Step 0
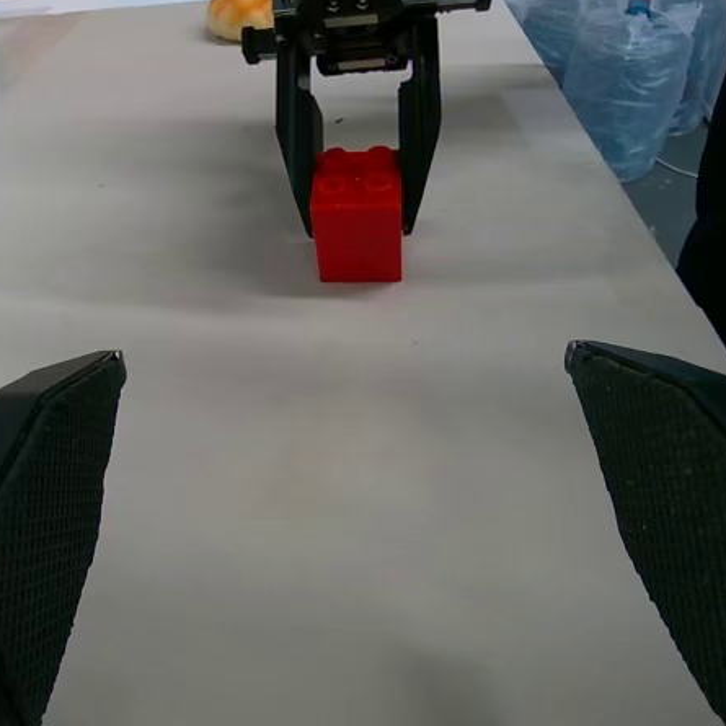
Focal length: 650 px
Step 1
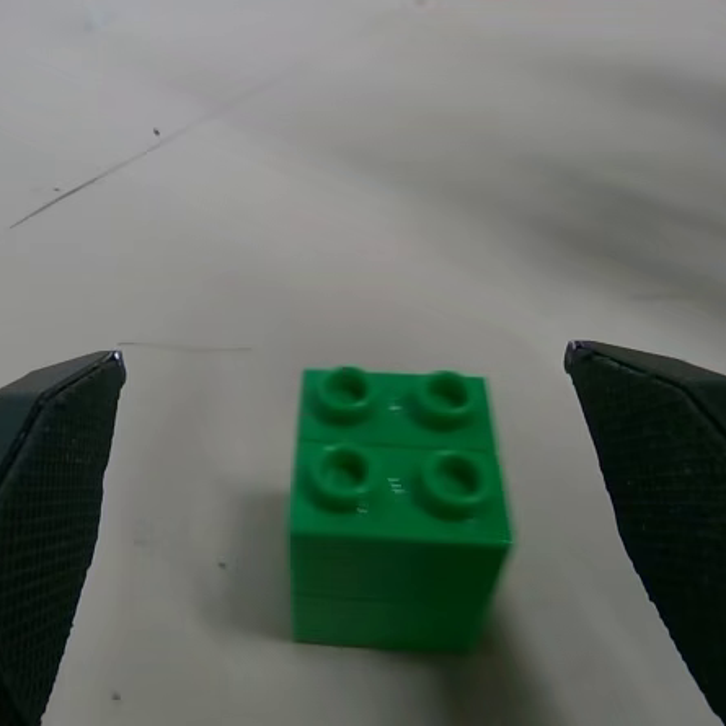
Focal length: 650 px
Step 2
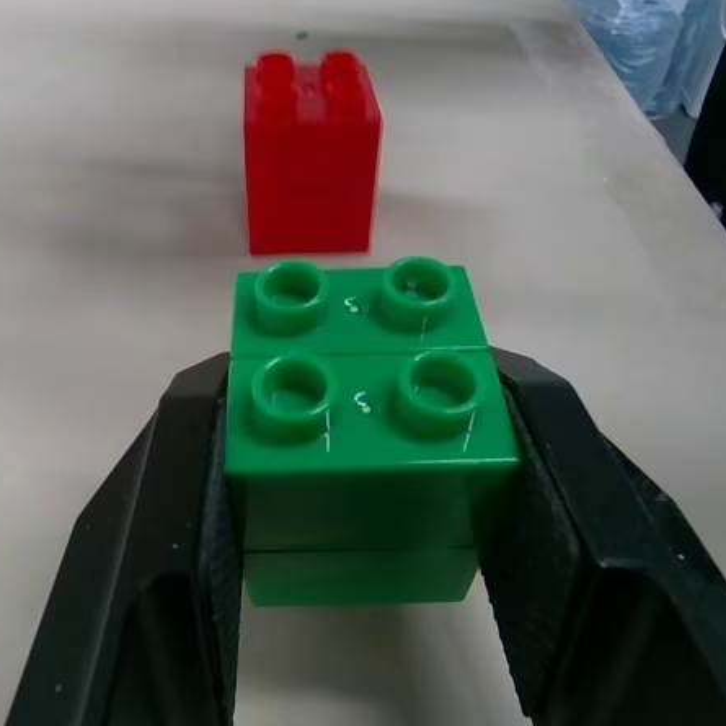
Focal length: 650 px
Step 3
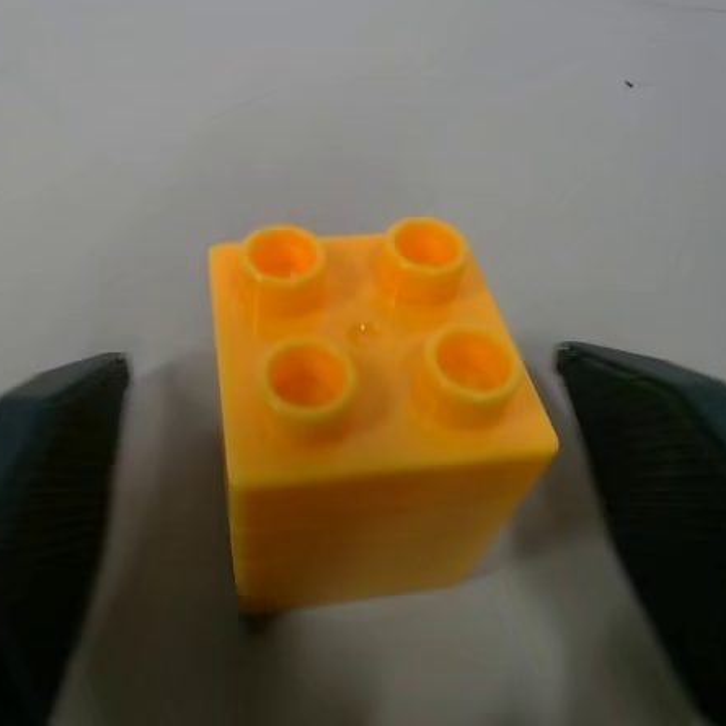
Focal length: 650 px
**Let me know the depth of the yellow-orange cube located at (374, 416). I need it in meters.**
0.071

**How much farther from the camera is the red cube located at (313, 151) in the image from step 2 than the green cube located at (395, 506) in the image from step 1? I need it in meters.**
0.053

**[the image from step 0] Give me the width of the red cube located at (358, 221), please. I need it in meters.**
0.031

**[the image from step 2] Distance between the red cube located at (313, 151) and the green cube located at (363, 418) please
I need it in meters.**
0.088

